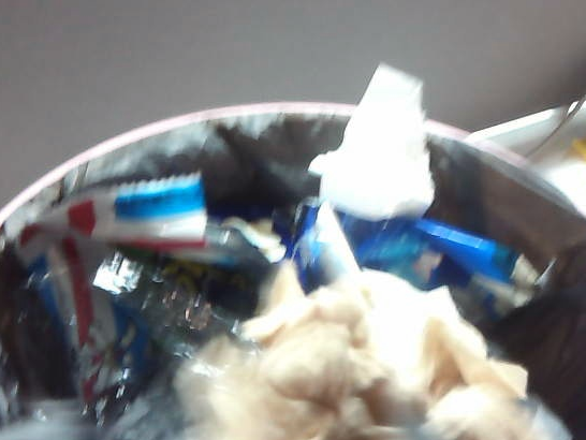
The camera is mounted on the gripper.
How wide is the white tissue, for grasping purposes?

Approx. 5.0 cm

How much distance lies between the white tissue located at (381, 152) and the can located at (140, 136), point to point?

Approx. 11.5 cm

